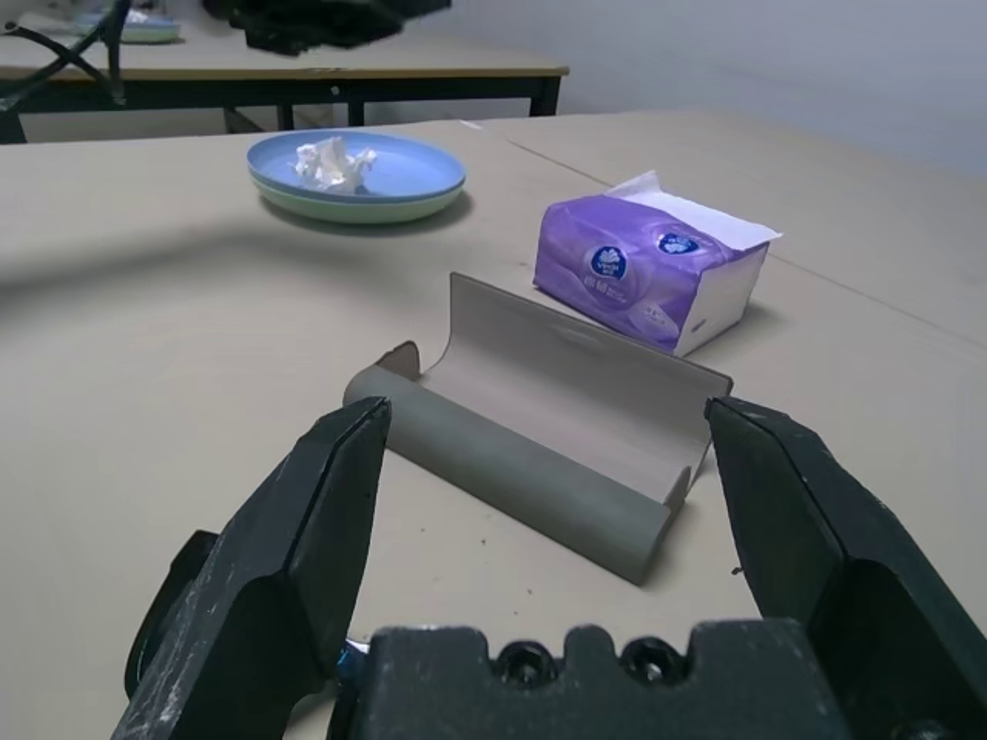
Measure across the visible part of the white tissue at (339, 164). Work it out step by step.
Actual size ≈ 5.5 cm
Edge pixels: (298, 159), (367, 169)
Size in the image = sqrt((367 - 298)^2 + (169 - 159)^2) = 70 px
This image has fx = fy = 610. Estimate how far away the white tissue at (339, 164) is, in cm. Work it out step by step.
Depth = focal length * actual size / size in the image = 610 * 5.5 / 70 = 47.9 cm
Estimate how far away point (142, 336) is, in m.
0.334
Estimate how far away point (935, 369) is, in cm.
40.1
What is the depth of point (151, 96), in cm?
107.3
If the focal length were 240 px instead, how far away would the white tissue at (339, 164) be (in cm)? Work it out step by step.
Depth = focal length * actual size / size in the image = 240 * 5.5 / 70 = 18.9 cm
